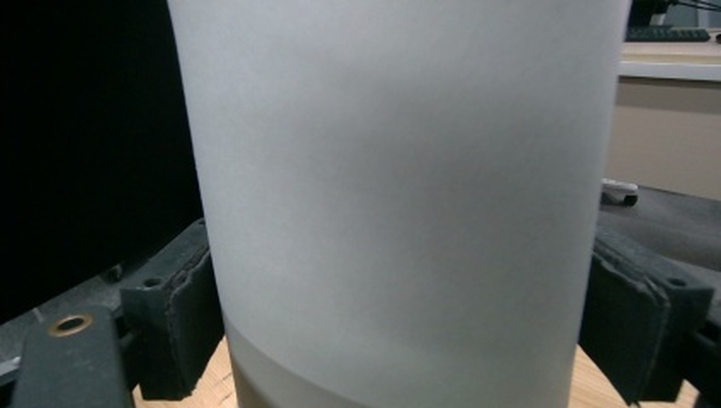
At what distance from the camera does the surface at x=164, y=269 appear in inches? Digits only.
2.8
Taking 1 in as the threshold, is the surface at x=669, y=313 beyond it from the camera? True or false?
true
is the surface at x=648, y=175 closer than 100 in to the camera
True or false?
true
Between the surface at x=670, y=38 and the surface at x=160, y=274, what's closest to the camera?
surface at x=160, y=274
what is distance between the surface at x=160, y=274 and the surface at x=670, y=38
Give it in inches. Digits only.
65.8
